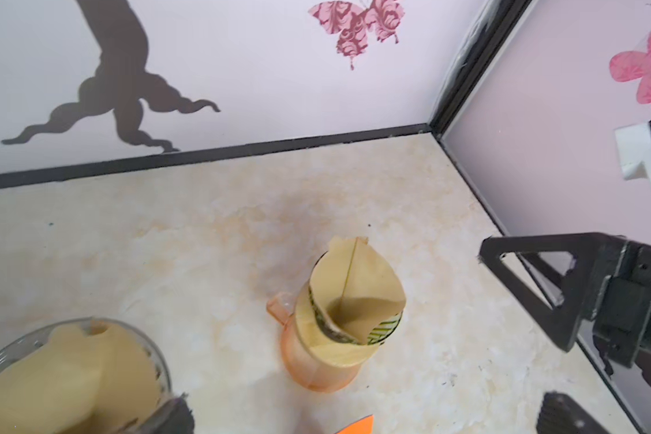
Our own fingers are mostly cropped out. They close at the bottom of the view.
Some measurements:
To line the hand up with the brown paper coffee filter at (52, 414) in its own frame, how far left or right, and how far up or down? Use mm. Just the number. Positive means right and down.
[-201, 140]
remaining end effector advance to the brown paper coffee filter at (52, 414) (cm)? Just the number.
10.7
